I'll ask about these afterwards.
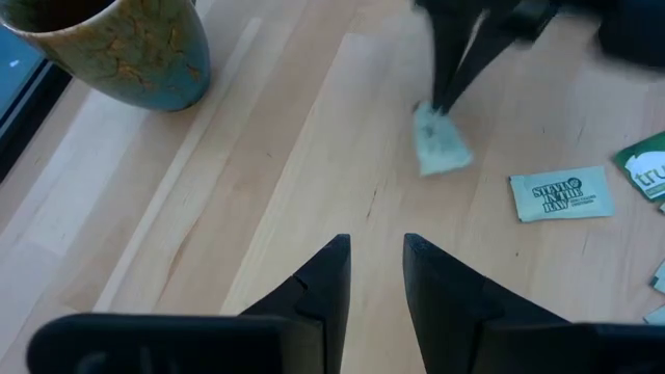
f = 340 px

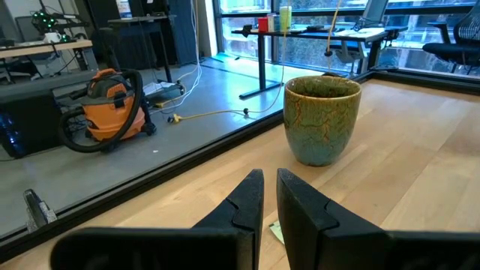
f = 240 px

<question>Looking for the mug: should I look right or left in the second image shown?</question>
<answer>right</answer>
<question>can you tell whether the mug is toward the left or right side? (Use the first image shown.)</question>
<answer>left</answer>
